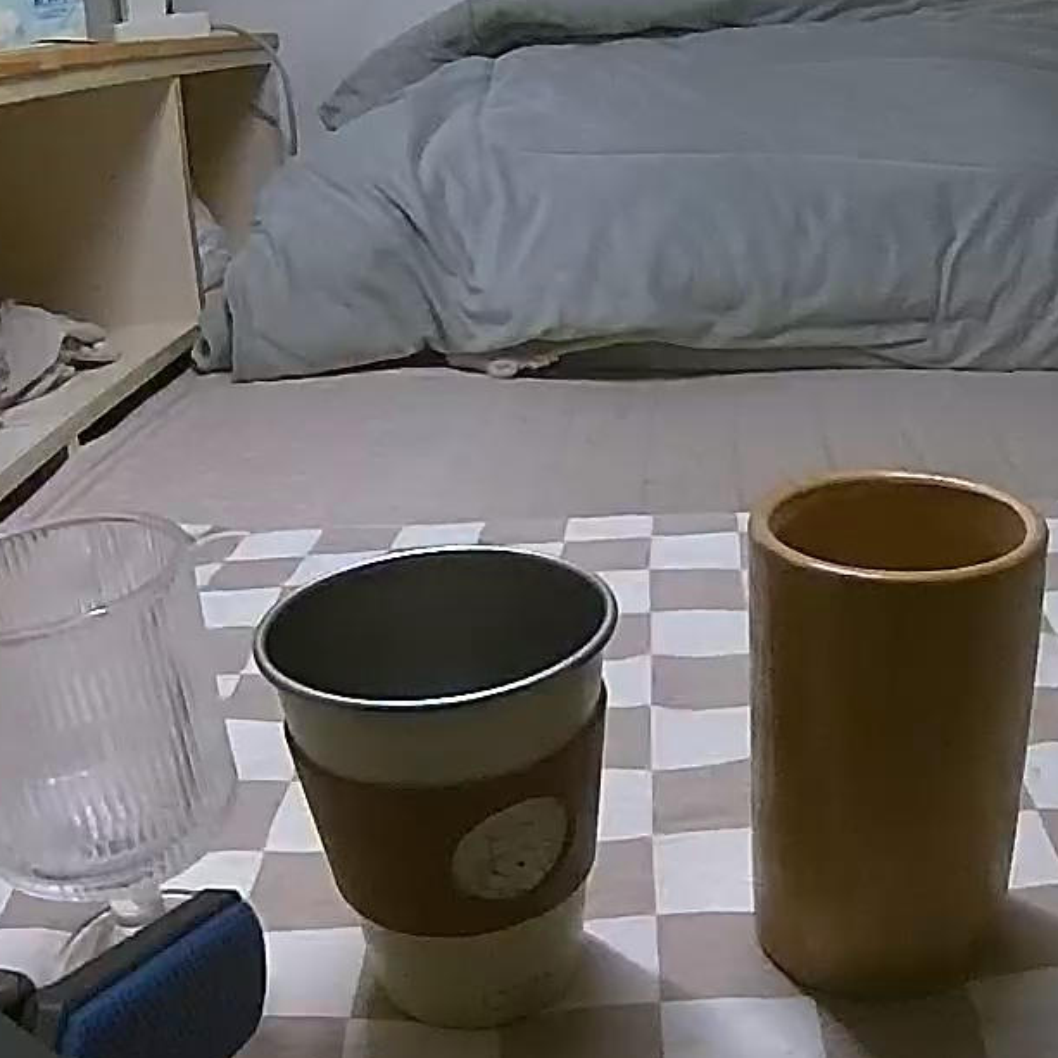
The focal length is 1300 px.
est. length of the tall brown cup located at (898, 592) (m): 0.134
